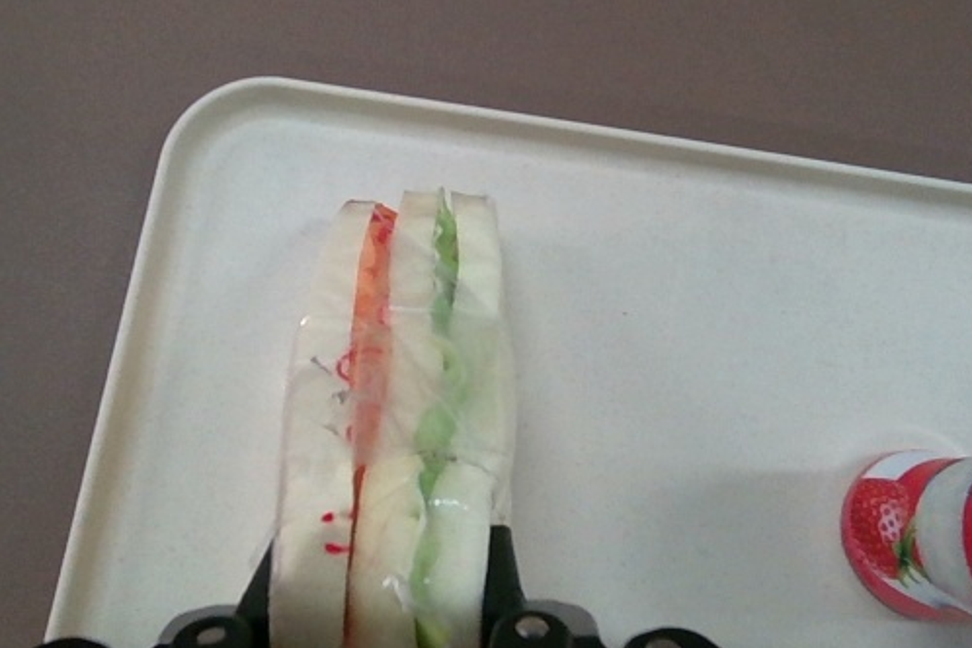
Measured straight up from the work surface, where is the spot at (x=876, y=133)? ~0.0 in
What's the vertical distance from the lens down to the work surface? ~9.5 in
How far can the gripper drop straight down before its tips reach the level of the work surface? ~2.8 in
